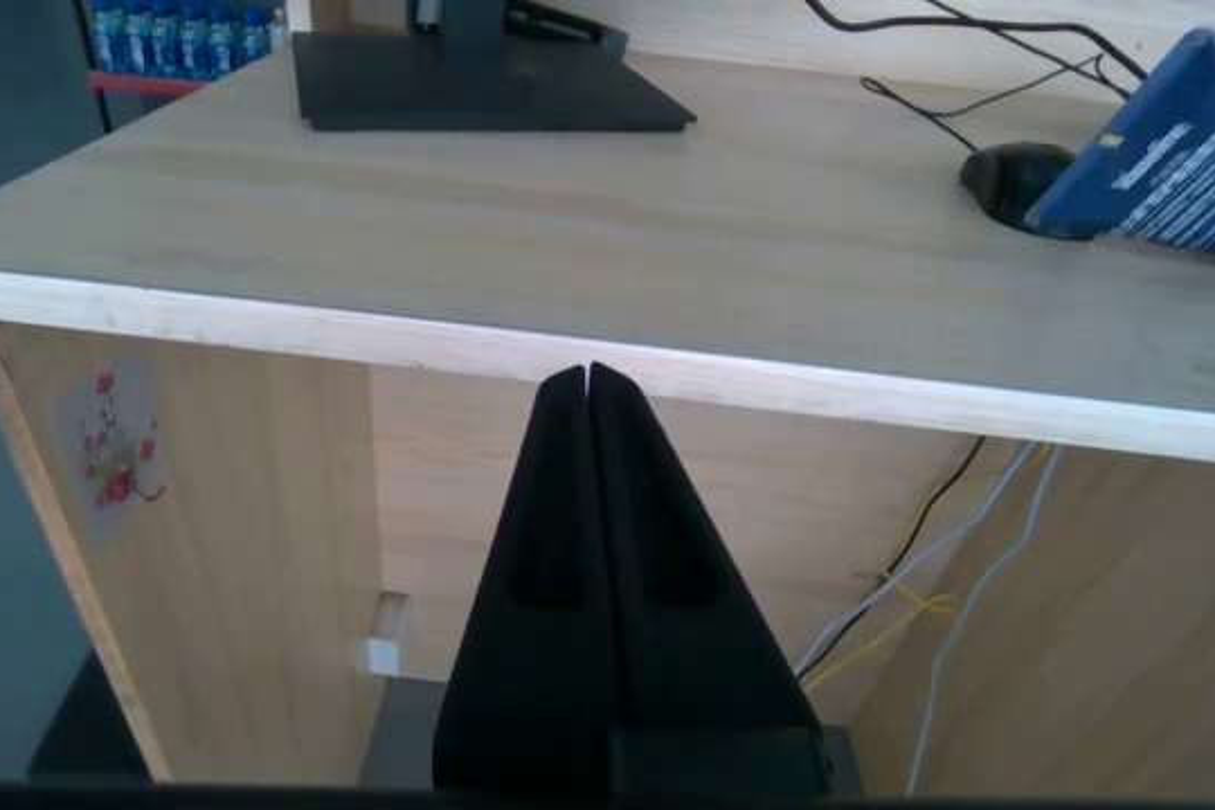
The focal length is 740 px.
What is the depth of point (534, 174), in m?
0.34
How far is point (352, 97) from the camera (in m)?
0.38
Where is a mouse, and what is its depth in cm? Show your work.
Location: (1013, 169)
Edge pixels: (963, 163), (1044, 190)
Size in the image = sqrt((1044 - 963)**2 + (190 - 163)**2) = 85 px
Physical size ~ 4.3 cm
Depth = focal length * physical size / size in the image = 740 * 4.3 / 85 = 37.4 cm
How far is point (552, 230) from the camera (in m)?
0.29
